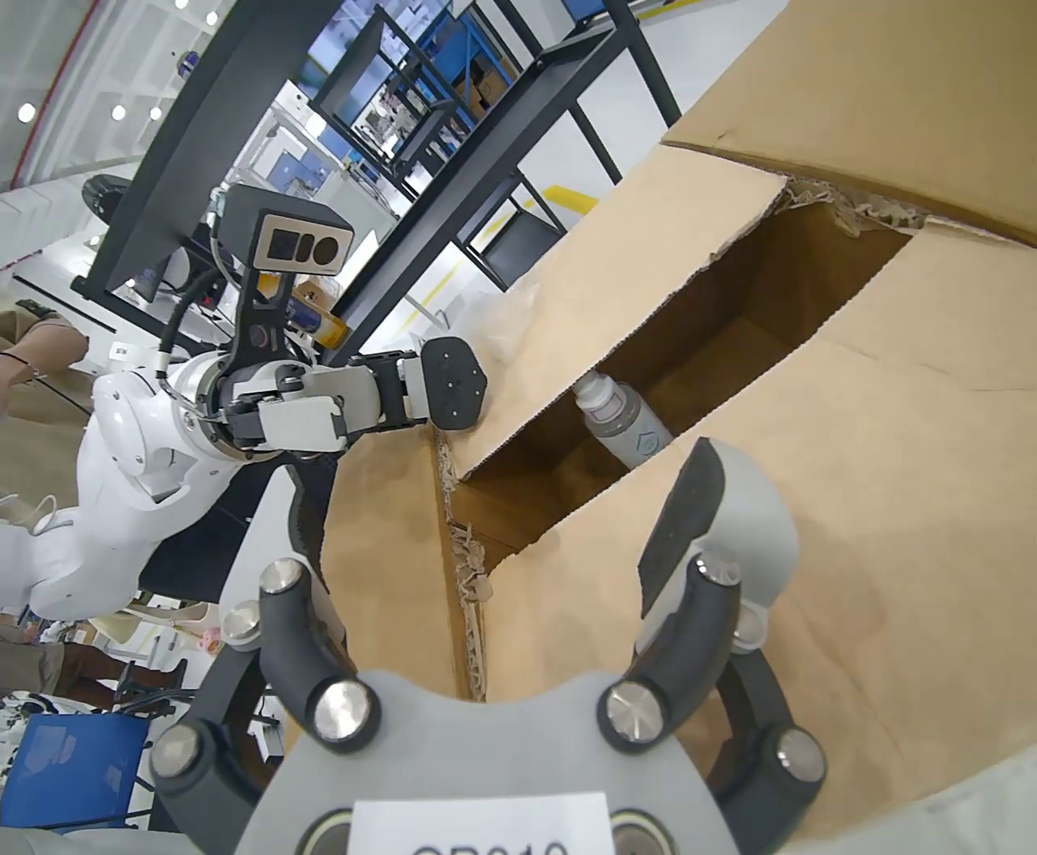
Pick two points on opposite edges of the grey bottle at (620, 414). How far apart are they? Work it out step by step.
True span ≈ 3.9 cm
Endpoints: (594, 436), (641, 397)
Apparent span = √((641 − 594)² + (436 − 397)²) = 61 px
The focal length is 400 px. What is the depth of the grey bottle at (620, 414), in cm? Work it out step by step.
Depth = focal length × true span / apparent span = 400 × 3.9 / 61 = 25.6 cm
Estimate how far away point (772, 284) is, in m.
0.234
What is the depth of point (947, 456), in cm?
9.0
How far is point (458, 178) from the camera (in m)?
0.758
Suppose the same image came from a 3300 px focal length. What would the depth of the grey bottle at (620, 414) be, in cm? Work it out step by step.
Depth = focal length × true span / apparent span = 3300 × 3.9 / 61 = 211.0 cm
